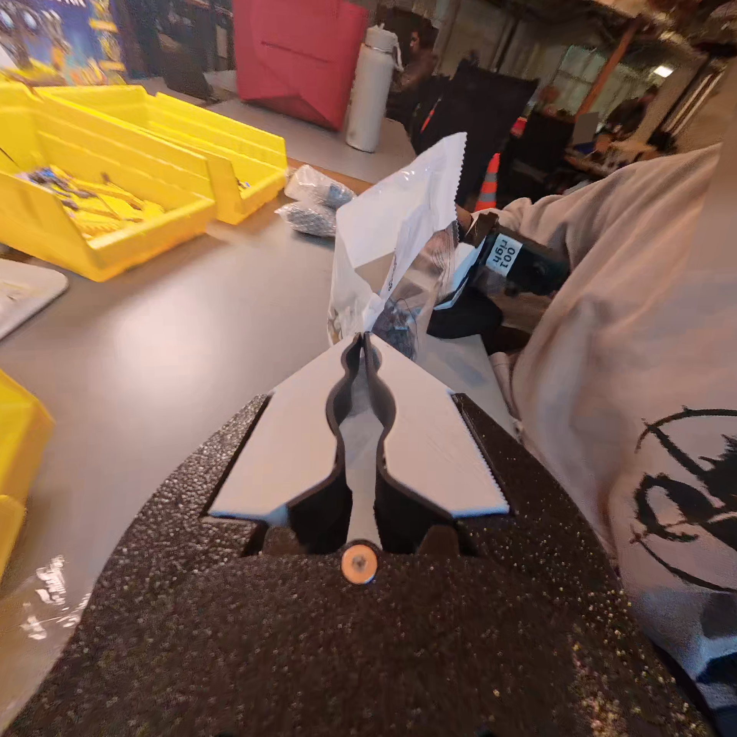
I want to know how far the surface at x=40, y=328 is from the camera. [centimetres] Number only.
29.5

Please verify whether the lens is less than 70 centimetres from the surface at x=280, y=254.
yes

From the camera's viewpoint, is the surface at x=603, y=680 closer in than the surface at x=78, y=132?
yes

Can you see whether the surface at x=6, y=557 or the surface at x=122, y=103 is farther from the camera?
surface at x=122, y=103

Quick one: depth of the surface at x=361, y=182? [centimetres] Number only.
68.0

